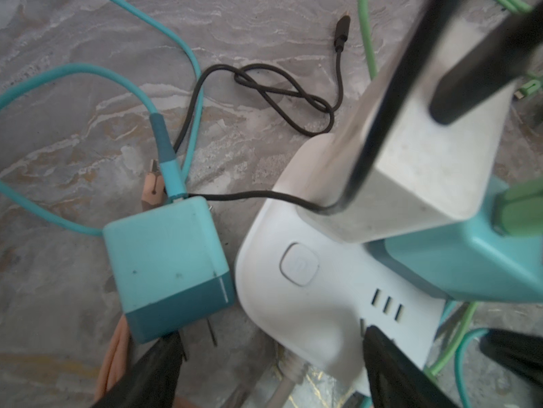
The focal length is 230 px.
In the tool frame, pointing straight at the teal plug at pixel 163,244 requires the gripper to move up.
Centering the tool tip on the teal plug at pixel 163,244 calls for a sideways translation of 0.04 m to the left.
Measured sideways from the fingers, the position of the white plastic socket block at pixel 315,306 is 0.02 m to the right.
